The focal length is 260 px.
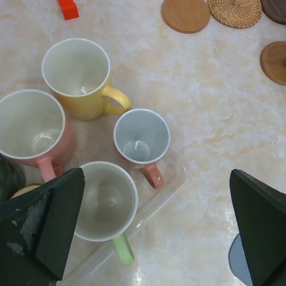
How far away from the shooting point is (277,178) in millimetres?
394

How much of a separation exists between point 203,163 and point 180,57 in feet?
0.626

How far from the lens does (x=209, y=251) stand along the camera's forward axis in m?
0.358

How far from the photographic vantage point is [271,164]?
40.0cm

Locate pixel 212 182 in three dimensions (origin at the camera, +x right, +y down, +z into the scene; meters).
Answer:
(0.106, 0.059, 0.386)

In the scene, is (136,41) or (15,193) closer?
(15,193)

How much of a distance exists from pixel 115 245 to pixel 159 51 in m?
0.324

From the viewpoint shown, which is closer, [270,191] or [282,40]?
[270,191]

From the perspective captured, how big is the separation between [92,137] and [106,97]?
0.253 ft

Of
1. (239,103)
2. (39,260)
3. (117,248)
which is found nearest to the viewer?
(39,260)

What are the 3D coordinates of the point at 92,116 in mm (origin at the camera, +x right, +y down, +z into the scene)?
(-75, -39, 383)

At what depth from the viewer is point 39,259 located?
0.095m

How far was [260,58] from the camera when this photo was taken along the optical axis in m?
0.455

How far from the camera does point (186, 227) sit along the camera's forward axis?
36.5 cm

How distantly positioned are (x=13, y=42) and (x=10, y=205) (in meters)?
0.419

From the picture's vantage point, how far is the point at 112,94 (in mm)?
312

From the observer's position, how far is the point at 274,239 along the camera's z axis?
9.0 centimetres
